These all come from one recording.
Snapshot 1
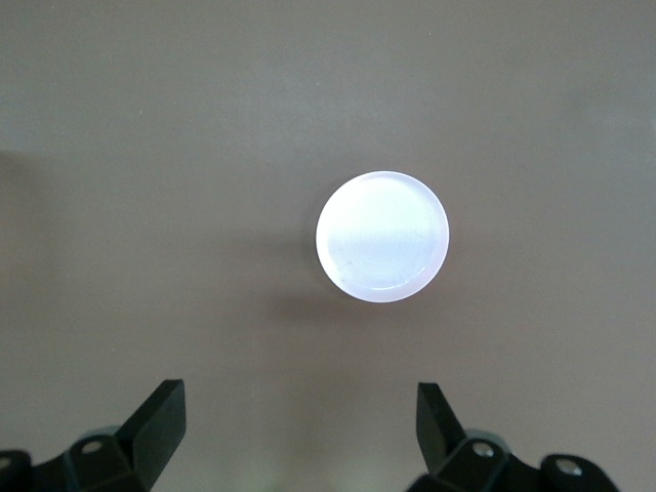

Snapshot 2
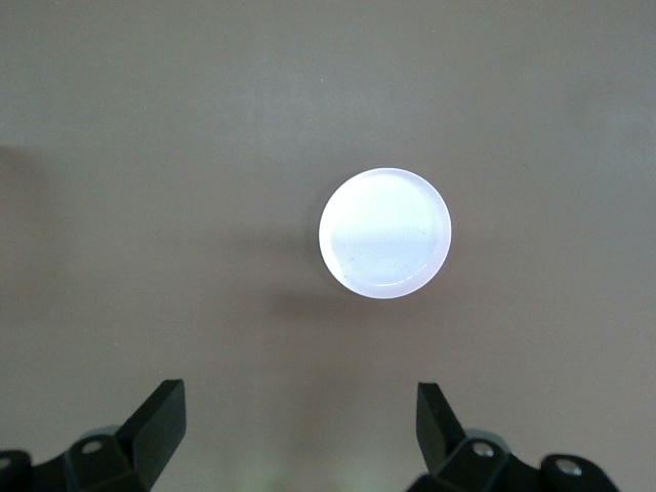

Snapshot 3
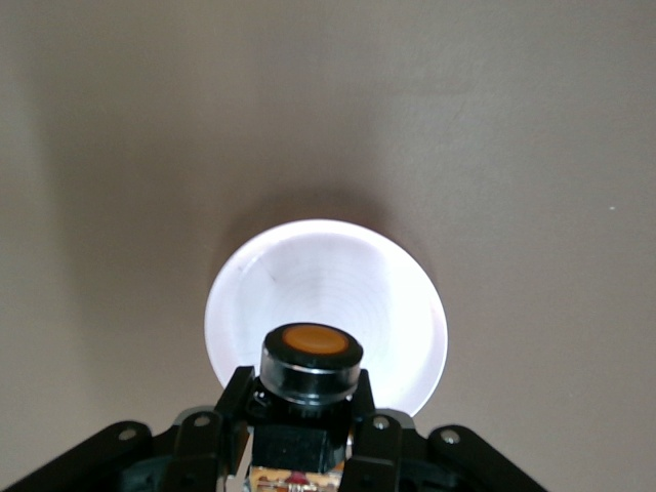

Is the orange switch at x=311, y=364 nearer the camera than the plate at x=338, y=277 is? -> yes
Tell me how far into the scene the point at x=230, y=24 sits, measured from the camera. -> The point at x=230, y=24 sits about 0.277 m away.
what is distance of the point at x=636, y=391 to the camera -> Depth: 0.301 m.
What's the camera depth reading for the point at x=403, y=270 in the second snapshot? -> I'd say 0.576 m.
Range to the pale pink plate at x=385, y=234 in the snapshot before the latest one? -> Roughly 0.566 m from the viewpoint.
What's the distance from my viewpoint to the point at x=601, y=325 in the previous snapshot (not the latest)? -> Maybe 0.600 m.
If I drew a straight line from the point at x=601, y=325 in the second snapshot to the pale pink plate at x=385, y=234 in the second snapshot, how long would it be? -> About 0.365 m apart.
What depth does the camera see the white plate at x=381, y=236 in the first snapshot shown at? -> Roughly 0.563 m.
